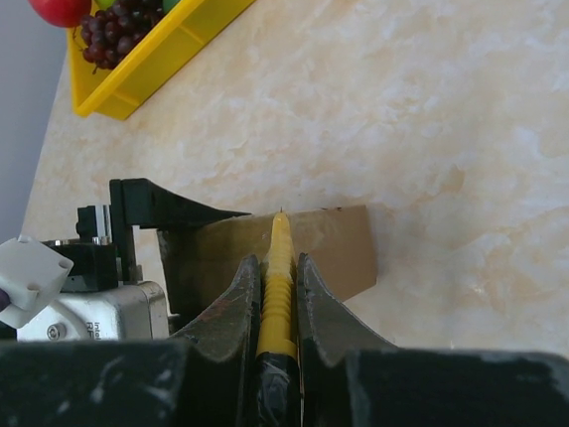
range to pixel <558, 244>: 23.2 cm
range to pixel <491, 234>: 25.5 cm
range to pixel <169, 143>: 47.2 cm
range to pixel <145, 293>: 13.6 cm
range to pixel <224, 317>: 9.0 cm
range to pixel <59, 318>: 12.5 cm
